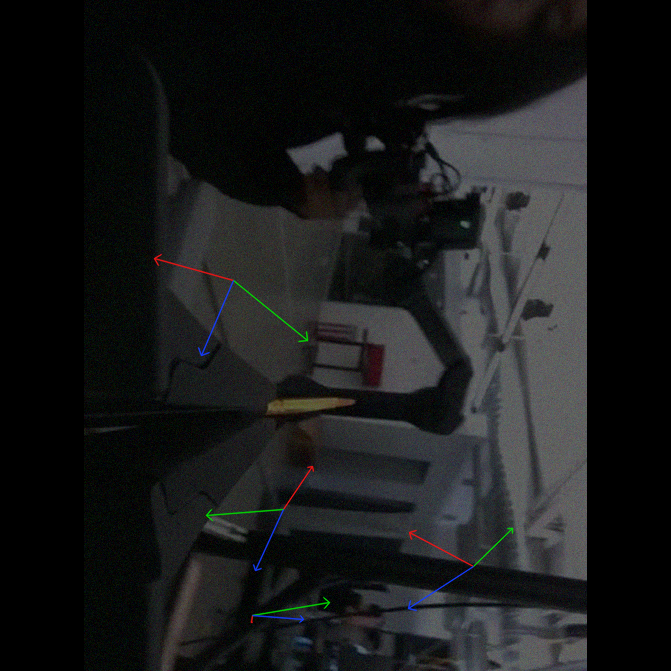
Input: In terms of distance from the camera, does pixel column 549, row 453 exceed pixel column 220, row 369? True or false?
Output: True
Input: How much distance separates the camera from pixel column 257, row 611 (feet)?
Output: 1.9 feet from the camera.
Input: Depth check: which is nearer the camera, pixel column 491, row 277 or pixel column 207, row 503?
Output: I'd say pixel column 207, row 503.
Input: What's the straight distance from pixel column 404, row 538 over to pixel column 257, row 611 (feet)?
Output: 17.0 feet
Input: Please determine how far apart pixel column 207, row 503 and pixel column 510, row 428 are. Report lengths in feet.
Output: I get 17.8 feet.
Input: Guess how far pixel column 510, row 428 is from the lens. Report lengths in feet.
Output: Pixel column 510, row 428 sits about 16.4 feet away.
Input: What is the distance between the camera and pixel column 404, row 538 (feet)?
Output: Roughly 17.1 feet from the viewpoint.
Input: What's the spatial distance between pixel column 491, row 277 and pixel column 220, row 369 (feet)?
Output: It's about 19.7 feet.
